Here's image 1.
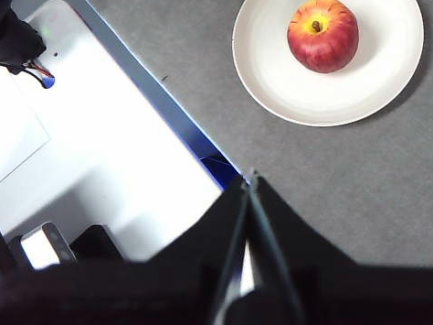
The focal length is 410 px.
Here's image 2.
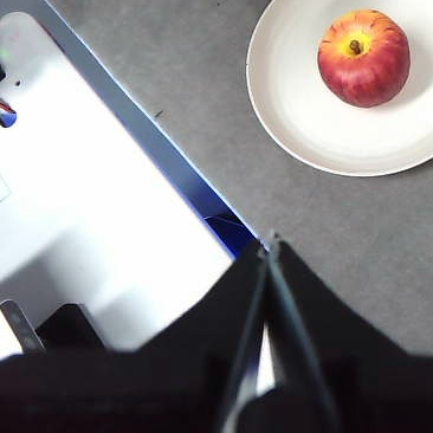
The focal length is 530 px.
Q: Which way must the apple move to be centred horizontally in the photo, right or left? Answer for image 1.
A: Left
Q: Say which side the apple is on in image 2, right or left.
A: Right
